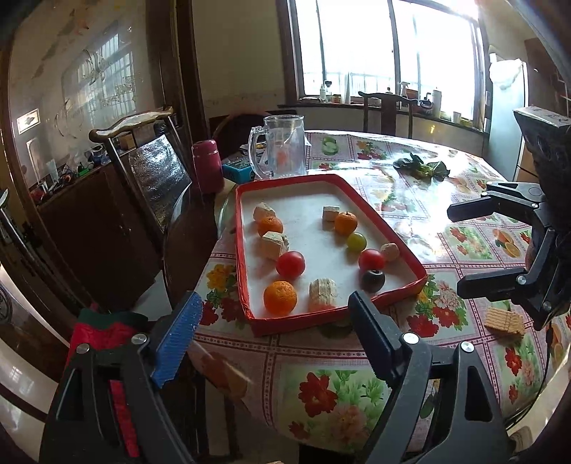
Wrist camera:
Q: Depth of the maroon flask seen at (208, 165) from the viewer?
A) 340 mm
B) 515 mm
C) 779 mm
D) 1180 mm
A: B)
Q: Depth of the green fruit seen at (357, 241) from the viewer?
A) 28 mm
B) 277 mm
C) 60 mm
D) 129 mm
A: B)
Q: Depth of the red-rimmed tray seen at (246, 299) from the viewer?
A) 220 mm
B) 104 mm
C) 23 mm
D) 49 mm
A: A)
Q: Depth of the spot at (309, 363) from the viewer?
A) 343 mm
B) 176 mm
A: B)
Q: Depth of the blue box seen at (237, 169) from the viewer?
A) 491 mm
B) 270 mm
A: A)
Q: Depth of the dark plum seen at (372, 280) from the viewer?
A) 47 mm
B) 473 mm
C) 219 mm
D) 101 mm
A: C)
